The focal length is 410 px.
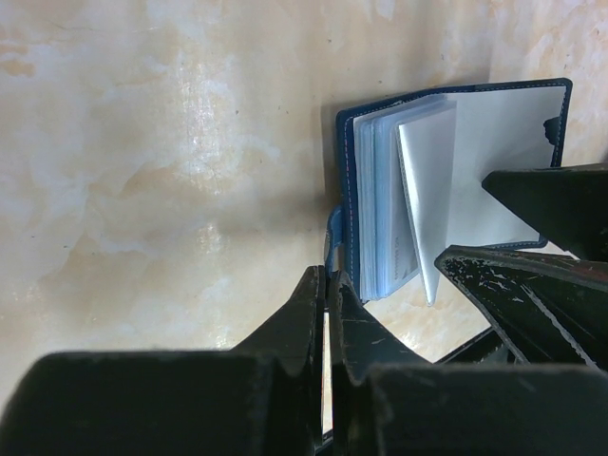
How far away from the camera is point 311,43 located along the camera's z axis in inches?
6.56

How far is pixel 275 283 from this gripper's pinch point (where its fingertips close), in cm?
5.2

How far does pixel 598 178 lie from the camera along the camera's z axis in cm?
20.0

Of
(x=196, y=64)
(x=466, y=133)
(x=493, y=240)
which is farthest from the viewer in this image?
(x=493, y=240)

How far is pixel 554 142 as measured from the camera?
234mm

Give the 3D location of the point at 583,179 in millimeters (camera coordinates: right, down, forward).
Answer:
(145, -25, 204)

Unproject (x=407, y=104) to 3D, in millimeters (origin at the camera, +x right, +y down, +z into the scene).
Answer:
(50, -59, 195)

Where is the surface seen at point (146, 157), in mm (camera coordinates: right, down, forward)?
(-54, -24, 144)

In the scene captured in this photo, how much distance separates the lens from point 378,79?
0.194 meters

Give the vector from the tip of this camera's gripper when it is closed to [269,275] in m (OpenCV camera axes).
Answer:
(-0.024, 0.003, 0.043)

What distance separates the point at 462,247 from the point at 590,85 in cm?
27.1

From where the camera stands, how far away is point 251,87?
0.158 m

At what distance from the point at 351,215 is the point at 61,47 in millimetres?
123

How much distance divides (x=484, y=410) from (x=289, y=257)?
168 mm

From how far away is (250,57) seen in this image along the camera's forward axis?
0.154 m

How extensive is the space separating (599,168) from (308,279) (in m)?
0.172

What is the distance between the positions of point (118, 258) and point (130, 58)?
68 mm

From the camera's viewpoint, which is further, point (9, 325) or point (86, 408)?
point (9, 325)

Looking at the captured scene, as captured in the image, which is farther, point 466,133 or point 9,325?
point 466,133

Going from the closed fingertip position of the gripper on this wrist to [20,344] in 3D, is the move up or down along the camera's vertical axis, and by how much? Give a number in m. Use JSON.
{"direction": "down", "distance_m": 0.019}

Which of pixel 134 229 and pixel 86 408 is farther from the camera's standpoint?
pixel 134 229

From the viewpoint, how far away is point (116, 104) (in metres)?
0.133

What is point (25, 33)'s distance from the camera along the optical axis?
0.115 m

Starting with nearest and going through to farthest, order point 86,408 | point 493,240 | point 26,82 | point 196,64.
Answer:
point 86,408
point 26,82
point 196,64
point 493,240

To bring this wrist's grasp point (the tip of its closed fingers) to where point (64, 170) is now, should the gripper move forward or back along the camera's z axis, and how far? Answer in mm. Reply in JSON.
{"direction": "back", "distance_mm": 19}

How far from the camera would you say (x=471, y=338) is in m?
0.348

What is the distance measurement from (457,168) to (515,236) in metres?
0.072
